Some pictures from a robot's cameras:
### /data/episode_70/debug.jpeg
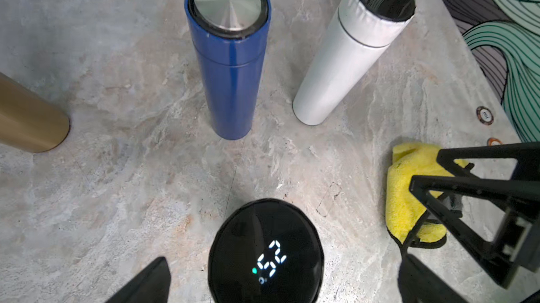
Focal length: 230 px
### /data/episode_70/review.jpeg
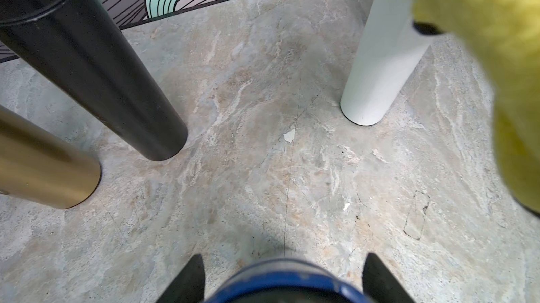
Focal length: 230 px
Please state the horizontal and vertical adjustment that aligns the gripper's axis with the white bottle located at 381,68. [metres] right 0.103 metres / up 0.038 metres
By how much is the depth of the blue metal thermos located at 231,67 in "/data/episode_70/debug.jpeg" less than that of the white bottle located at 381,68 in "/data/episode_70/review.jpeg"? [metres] 0.052 metres
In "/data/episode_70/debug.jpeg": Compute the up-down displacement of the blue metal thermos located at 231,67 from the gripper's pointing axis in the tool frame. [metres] up 0.050 metres
